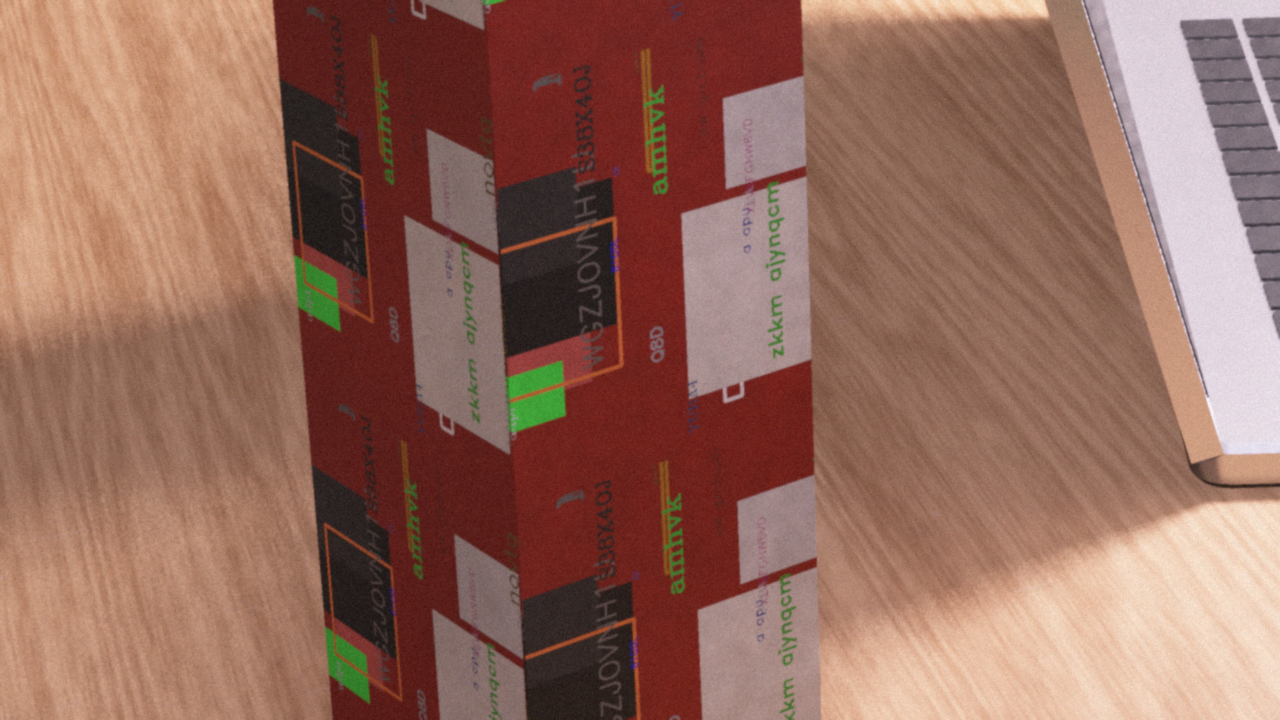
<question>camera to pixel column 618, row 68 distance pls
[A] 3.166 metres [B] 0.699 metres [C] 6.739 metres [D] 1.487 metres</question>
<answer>[B] 0.699 metres</answer>
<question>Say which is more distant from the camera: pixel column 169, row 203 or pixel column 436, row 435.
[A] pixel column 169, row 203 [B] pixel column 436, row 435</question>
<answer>[A] pixel column 169, row 203</answer>
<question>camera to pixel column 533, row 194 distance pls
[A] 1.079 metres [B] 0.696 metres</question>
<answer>[B] 0.696 metres</answer>
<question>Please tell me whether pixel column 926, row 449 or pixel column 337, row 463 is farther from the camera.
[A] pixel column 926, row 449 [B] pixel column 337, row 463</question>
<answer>[A] pixel column 926, row 449</answer>
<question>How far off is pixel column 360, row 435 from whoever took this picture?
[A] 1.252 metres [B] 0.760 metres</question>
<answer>[B] 0.760 metres</answer>
